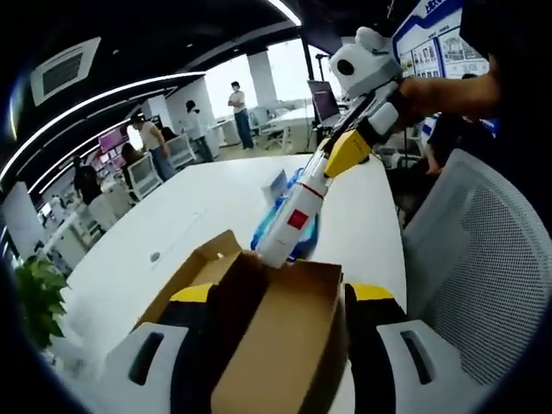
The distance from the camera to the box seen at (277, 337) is 22.0 centimetres.
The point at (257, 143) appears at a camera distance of 416.7 centimetres.
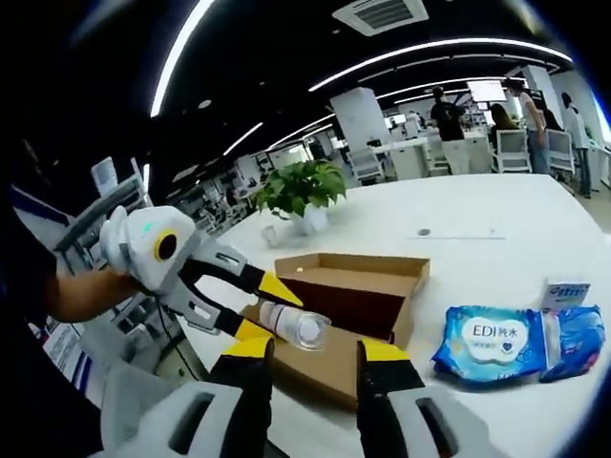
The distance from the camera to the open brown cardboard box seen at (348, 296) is 32.2 centimetres.
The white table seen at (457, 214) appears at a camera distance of 52.1 centimetres.
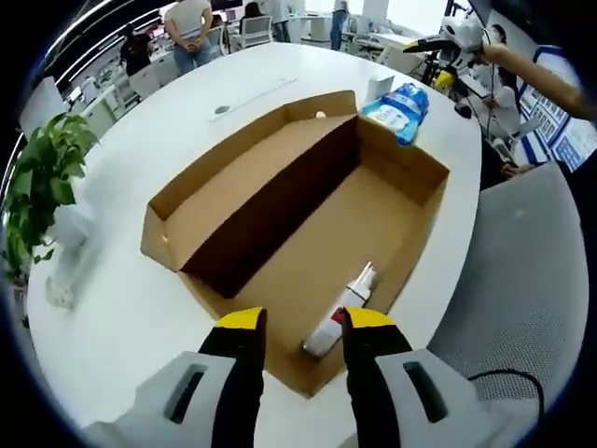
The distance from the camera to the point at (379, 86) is 38.7 centimetres.
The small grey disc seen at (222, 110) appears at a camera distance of 39.9 centimetres.
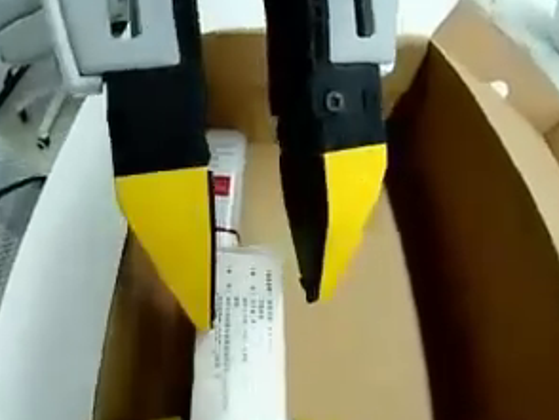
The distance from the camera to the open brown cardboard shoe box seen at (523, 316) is 14.1 centimetres.
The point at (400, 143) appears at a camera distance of 27.3 centimetres.
